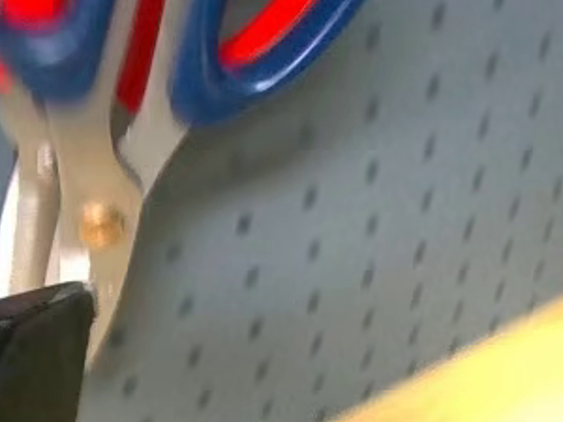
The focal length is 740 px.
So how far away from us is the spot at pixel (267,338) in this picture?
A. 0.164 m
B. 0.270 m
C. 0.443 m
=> B.
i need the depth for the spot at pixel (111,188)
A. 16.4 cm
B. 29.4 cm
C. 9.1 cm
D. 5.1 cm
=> A.
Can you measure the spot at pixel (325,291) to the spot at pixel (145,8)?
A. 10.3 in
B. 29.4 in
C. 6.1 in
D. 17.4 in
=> C.
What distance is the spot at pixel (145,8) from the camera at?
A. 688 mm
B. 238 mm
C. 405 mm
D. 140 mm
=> D.
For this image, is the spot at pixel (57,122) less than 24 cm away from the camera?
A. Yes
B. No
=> A.
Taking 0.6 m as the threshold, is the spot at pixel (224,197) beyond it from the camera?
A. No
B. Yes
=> A.
